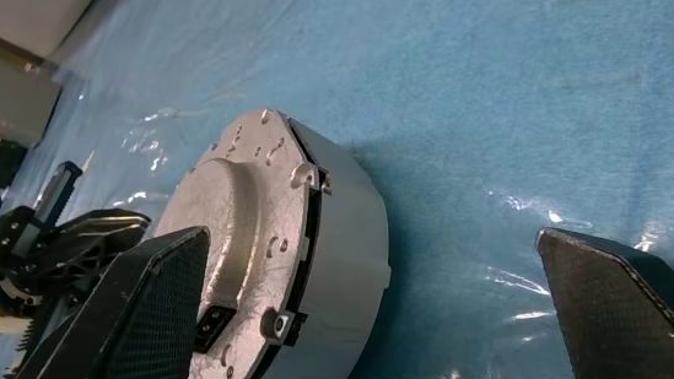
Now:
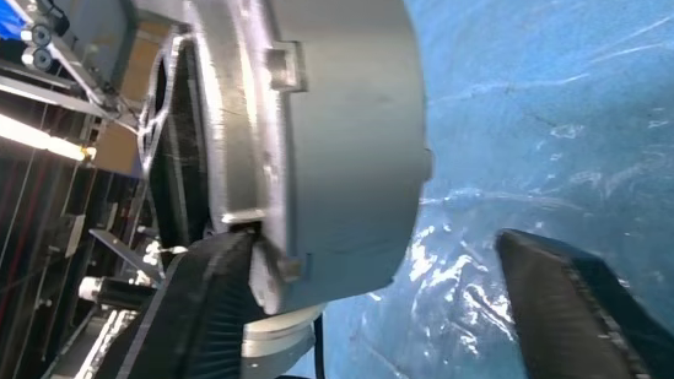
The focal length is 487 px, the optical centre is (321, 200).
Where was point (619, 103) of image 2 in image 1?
[215, 131]
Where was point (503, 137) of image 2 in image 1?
[165, 152]
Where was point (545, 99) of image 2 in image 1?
[189, 125]
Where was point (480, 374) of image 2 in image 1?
hidden
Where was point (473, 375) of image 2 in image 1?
hidden
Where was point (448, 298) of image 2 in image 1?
hidden
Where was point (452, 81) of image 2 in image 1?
[151, 105]
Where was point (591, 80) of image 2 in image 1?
[209, 113]
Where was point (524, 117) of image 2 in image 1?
[177, 137]
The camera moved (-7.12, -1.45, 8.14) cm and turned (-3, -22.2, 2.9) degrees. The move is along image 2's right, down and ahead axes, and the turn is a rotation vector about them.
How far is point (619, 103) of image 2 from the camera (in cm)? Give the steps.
Same point in image 1: (215, 131)
Lens distortion: small
Without the rotation = (215, 131) rotated by (3, 22.2, -2.9) degrees = (402, 106)
Parallax in x = 402 - 619 = -217 px
Pixels from centre = 402 - 321 = 81 px
Depth = (focal length × move right - pixels from centre × move ahead) / parallax = (487 × (-7.12) - 81 × 8.14) / (-217) = (-3467.44 - 659.34) / (-217) = -4126.78 / (-217) = 19.0 cm
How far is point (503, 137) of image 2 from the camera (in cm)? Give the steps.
Same point in image 1: (165, 152)
Lens distortion: small
Without the rotation = (165, 152) rotated by (3, 22.2, -2.9) degrees = (356, 132)
Parallax in x = 356 - 503 = -147 px
Pixels from centre = 356 - 321 = 35 px
Depth = (focal length × move right - pixels from centre × move ahead) / parallax = (487 × (-7.12) - 35 × 8.14) / (-147) = (-3467.44 - 284.9) / (-147) = -3752.34 / (-147) = 25.5 cm
